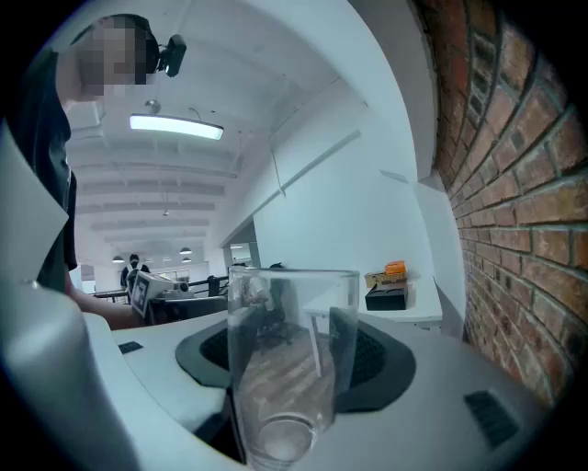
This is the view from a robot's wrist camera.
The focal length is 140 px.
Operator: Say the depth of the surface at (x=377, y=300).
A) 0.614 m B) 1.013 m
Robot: A
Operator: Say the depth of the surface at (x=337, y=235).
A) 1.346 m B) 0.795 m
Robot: A
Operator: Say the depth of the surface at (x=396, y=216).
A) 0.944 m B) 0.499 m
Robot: A
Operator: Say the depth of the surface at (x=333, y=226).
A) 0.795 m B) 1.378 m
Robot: B
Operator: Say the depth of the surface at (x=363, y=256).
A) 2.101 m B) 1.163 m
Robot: B
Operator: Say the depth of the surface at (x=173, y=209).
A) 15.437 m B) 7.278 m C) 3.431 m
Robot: C
